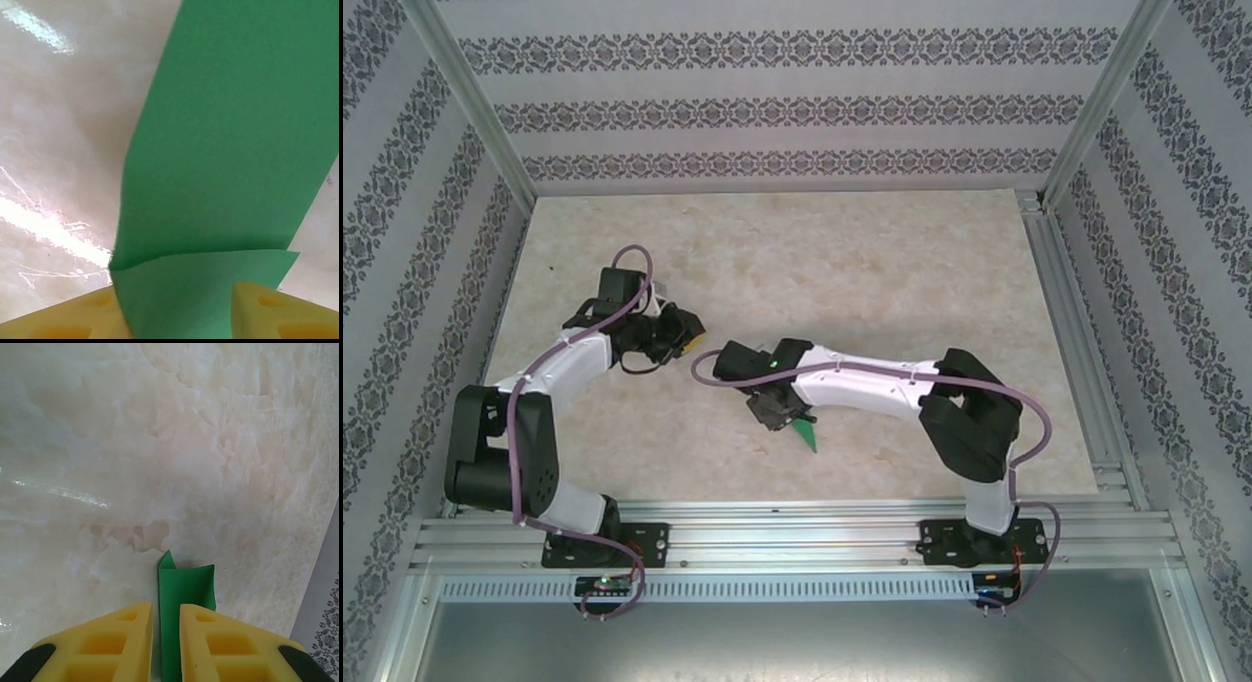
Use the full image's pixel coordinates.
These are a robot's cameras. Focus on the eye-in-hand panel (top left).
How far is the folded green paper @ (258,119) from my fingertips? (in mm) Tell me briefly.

roughly 66 mm

